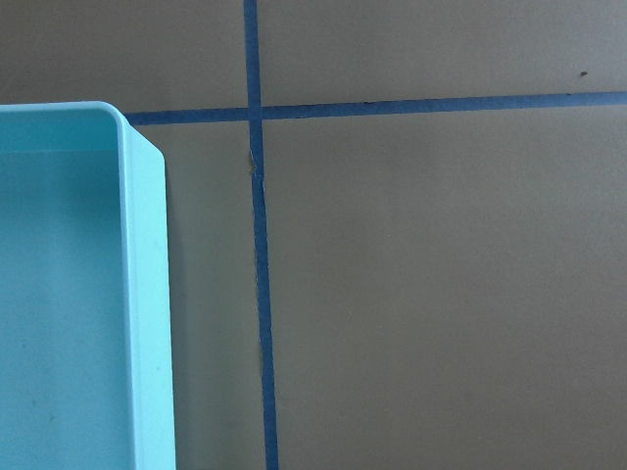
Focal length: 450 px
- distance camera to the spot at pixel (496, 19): 0.35 meters
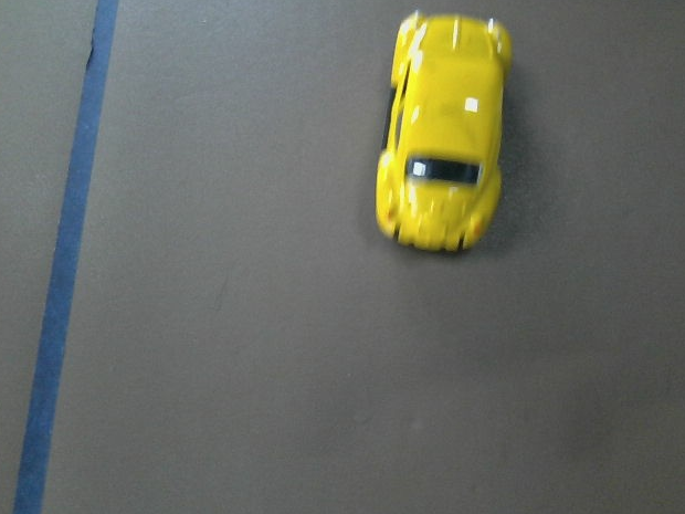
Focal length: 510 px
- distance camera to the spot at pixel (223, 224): 0.21 meters
